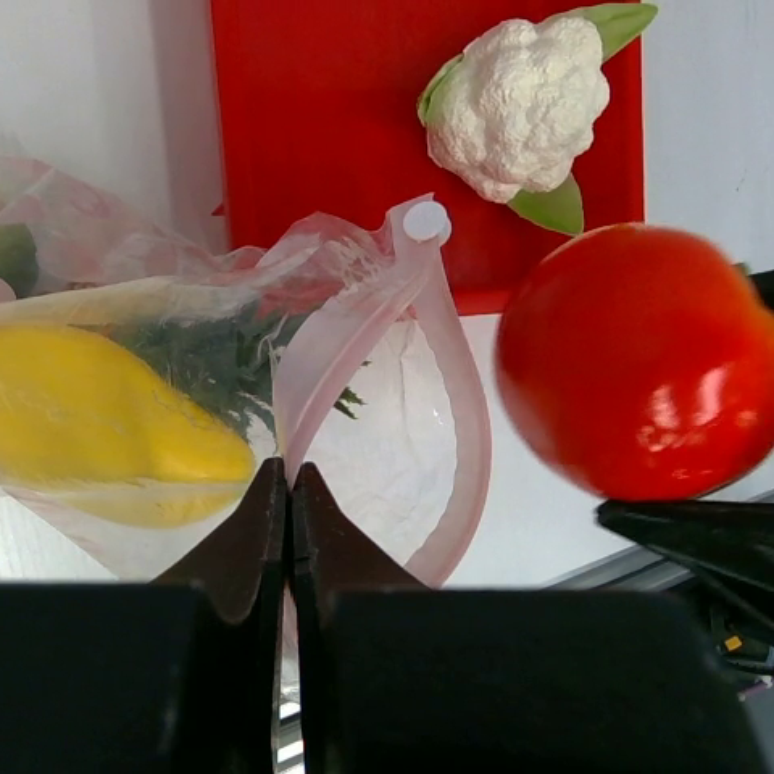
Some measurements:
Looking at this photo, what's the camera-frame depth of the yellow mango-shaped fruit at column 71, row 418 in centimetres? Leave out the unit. 25.4
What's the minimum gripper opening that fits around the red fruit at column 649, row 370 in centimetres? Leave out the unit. 7.6
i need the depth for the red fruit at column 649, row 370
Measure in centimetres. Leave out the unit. 15.4
